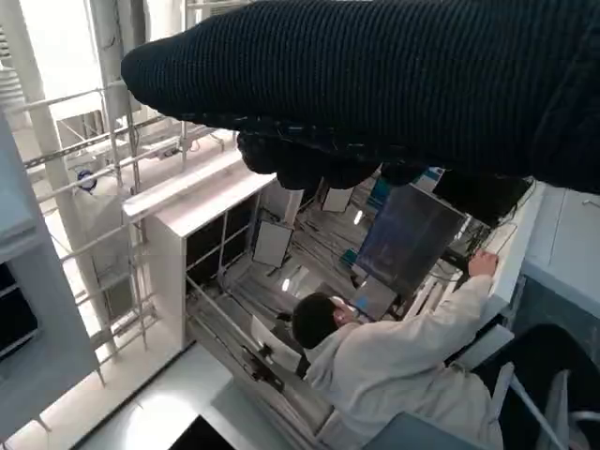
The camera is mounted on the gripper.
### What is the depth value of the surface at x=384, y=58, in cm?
About 6.1cm.

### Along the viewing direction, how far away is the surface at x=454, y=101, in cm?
About 5.8cm.

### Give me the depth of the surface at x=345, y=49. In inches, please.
About 2.5in.

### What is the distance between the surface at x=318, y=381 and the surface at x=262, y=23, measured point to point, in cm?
About 119.9cm.

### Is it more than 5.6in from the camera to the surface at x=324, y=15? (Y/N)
N.

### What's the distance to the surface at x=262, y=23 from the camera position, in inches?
About 2.8in.

